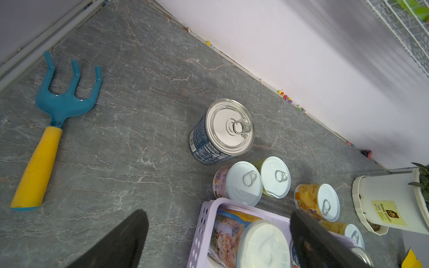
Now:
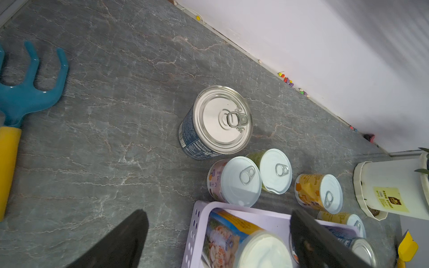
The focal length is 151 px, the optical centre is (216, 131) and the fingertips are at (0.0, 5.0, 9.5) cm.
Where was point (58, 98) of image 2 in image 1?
[92, 105]
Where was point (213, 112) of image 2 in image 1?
[221, 120]
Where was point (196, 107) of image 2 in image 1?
[208, 115]
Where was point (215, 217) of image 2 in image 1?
[222, 213]
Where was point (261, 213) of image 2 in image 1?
[262, 213]
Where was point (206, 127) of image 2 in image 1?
[216, 132]
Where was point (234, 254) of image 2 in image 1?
[239, 236]
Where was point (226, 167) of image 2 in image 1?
[231, 170]
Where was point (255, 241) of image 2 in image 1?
[258, 226]
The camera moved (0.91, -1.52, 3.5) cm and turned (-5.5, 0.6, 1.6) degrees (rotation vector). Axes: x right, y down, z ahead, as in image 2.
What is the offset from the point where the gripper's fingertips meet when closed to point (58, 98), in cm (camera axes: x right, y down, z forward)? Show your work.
In image 1: (92, 105)
Lens distortion: small
With the camera's turn undone = (92, 105) rotated by (5.5, -0.6, -1.6) degrees = (86, 93)
Shift in x = 86 − 58 = 28 px
Pixels from centre = 86 − 216 = -130 px
Depth = (focal length × move right − pixels from centre × move ahead) ÷ shift = (151 × 0.91 − (-130) × 3.5) ÷ 28 = (137.41 − (-455)) ÷ 28 = 592.41 ÷ 28 = 21.2 cm
Right of the camera ≈ -22.3 cm
Down from the camera ≈ -4.4 cm
From the fingertips = (right, down, depth) − fingertips = (-22.3, -4.4, 21.2) − (0.0, 5.0, 9.5) = (-22.3, -9.4, 11.7) cm
Between the fingers? no
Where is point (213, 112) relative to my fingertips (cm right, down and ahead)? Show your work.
In image 1: (221, 120)
Lens distortion: small
With the camera's turn undone = (221, 120) rotated by (5.5, -0.6, -1.6) degrees = (219, 105)
Shift in y = 105 − 112 = -7 px, too small to triangulate
Depth ≈ 19.1 cm
Right of the camera = (x − centre x) × depth ÷ focal length = (213 − 216) × 19.1 ÷ 151 = -0.4 cm
Down from the camera = (y − centre y) × depth ÷ focal length = (112 − 131) × 19.1 ÷ 151 = -2.4 cm
From the fingertips = (right, down, depth) − fingertips = (-0.4, -2.4, 19.1) − (0.0, 5.0, 9.5) = (-0.4, -7.4, 9.6) cm
Between the fingers? no
